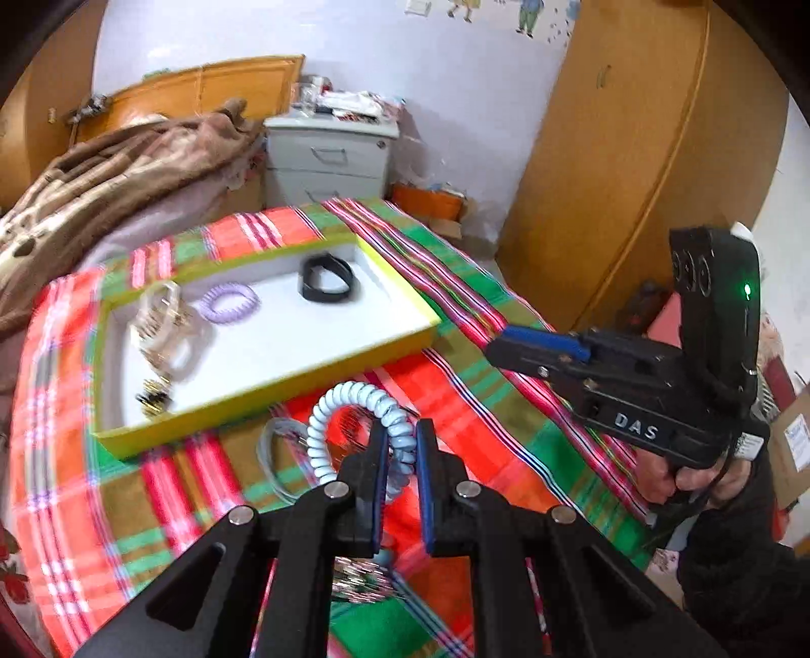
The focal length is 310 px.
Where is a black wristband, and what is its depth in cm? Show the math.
Location: (324, 261)
Endpoints: (299, 278), (354, 278)
Apparent size = 354 − 299 = 55 px
Actual size ≈ 5.4 cm
Distance = focal length × actual size ÷ apparent size = 310 × 5.4 ÷ 55 = 30.4 cm
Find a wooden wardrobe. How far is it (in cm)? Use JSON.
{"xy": [592, 195], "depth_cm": 73.0}
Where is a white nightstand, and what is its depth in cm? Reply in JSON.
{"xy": [319, 158], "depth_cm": 78.7}
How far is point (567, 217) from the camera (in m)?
0.869
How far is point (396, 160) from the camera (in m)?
1.039
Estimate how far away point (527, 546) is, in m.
0.061
